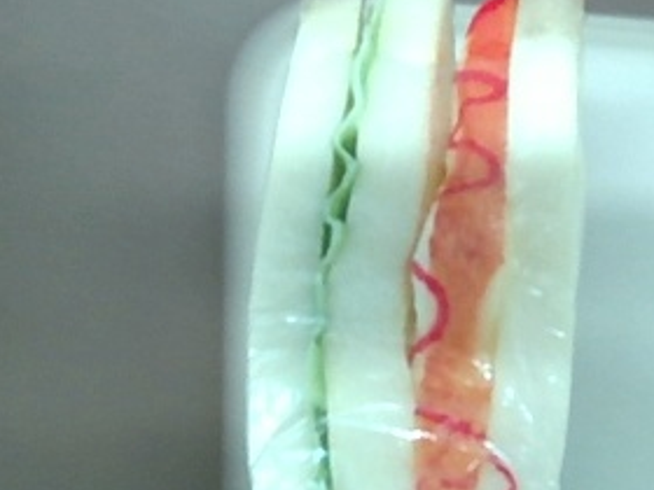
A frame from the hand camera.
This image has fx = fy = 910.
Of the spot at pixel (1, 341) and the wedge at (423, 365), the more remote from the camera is the spot at pixel (1, 341).
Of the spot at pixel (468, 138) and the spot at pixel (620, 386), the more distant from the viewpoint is the spot at pixel (620, 386).
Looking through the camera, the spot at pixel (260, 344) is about 13 cm away.
